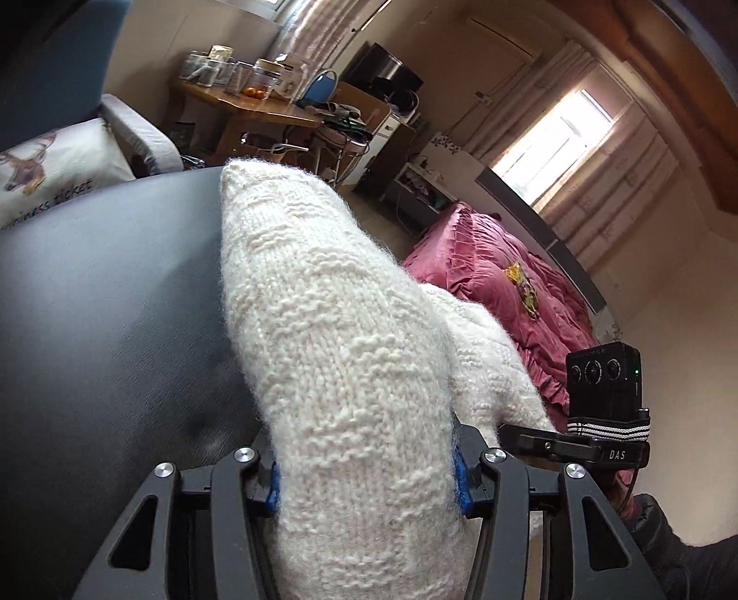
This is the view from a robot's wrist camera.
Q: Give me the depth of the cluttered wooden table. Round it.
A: 73 centimetres.
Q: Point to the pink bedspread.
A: (503, 277)
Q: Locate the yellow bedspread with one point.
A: I don't see the yellow bedspread anywhere in the frame.
